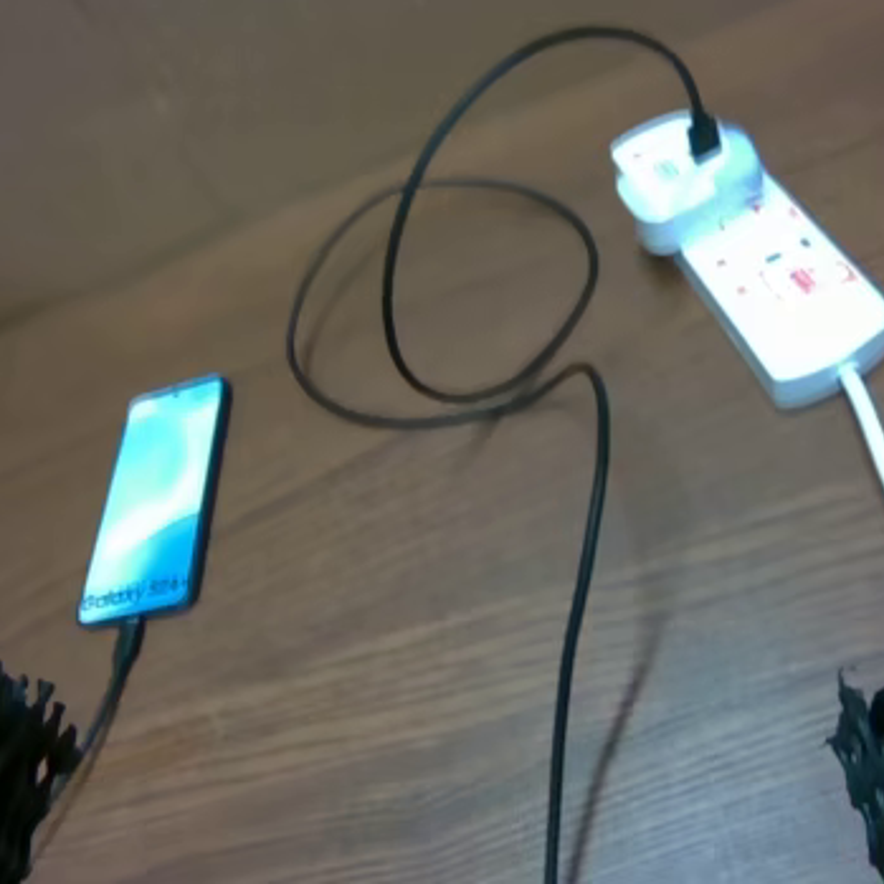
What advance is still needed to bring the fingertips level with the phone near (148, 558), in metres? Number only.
0.314

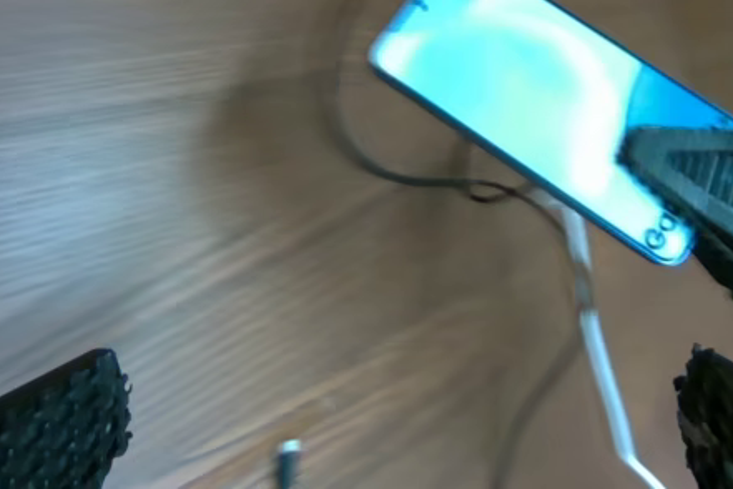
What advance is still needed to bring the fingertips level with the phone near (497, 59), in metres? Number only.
0.171

